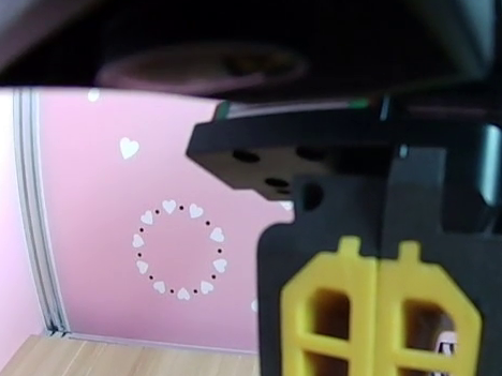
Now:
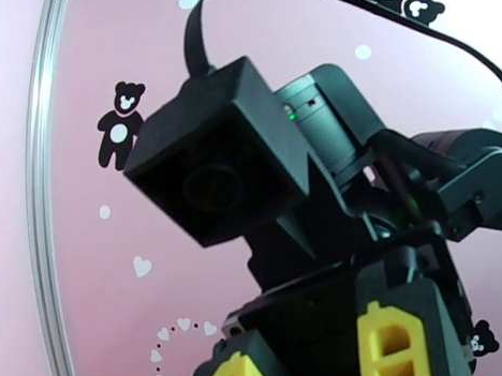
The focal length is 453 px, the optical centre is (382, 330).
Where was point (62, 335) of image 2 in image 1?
[44, 225]
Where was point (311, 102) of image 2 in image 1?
out of view
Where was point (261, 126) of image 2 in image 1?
moved
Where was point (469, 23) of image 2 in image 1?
out of view
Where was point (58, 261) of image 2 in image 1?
[43, 149]
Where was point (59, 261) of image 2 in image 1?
[44, 149]
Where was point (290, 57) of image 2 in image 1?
out of view
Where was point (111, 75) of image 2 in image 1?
out of view
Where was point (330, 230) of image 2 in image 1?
moved
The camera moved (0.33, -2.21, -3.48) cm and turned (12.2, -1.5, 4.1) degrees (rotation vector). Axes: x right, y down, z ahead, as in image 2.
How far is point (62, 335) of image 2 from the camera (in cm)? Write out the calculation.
In image 1: (44, 225)
Lens distortion: too large to triangulate
Estimated depth ≈ 65.8 cm
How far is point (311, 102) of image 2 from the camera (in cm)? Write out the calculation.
In image 1: out of view, so can't triangulate
Estimated depth ≈ 17.9 cm
